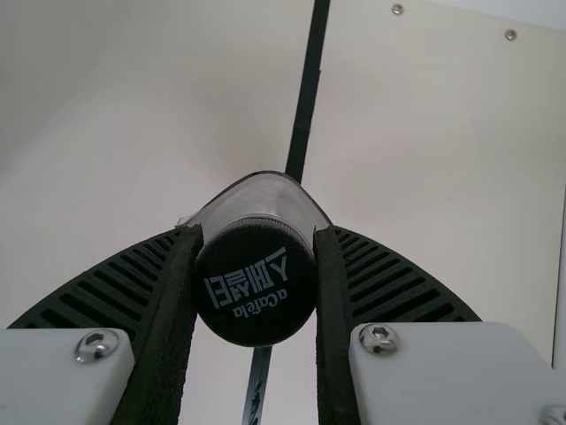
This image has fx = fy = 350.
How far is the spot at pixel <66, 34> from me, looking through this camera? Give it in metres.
about 0.370 m
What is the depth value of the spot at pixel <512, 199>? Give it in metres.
about 0.388 m
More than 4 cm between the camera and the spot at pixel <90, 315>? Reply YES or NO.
YES
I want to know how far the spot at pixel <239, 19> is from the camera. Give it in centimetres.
about 38.6 cm
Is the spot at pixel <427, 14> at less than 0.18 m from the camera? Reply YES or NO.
NO
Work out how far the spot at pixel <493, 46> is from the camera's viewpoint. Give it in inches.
about 16.0 in
